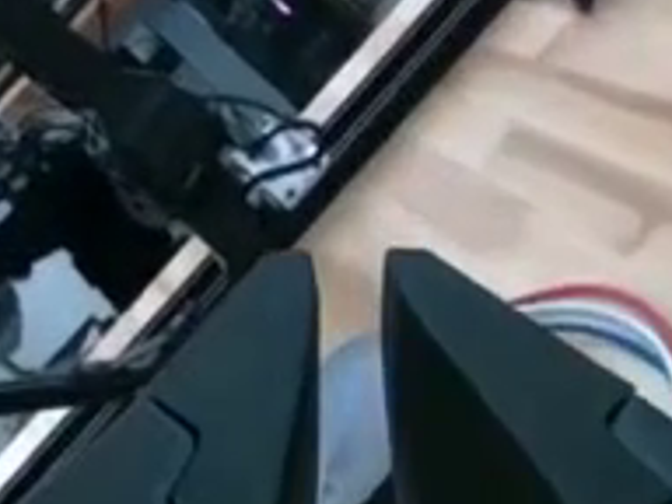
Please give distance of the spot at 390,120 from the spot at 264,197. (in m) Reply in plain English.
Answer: Measured point to point, the spot at 390,120 and the spot at 264,197 are 0.11 meters apart.
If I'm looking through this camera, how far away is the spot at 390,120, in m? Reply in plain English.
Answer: The image puts the spot at 390,120 at a depth of 0.85 meters.
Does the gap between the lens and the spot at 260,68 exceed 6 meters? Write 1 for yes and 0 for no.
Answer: 0
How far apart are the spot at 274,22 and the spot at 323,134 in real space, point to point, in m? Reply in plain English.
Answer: A string stretched from the spot at 274,22 to the spot at 323,134 would measure 2.00 meters.
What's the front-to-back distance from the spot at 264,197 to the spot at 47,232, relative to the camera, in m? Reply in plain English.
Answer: The extra depth of the spot at 47,232 over the spot at 264,197 is 1.49 meters.
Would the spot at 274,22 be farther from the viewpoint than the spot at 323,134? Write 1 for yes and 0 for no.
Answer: 1
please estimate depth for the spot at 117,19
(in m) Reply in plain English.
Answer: From the lens, the spot at 117,19 is about 2.26 meters away.
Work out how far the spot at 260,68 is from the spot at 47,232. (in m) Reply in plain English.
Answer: In the real scene, the spot at 260,68 and the spot at 47,232 are separated by 0.69 meters, point to point.
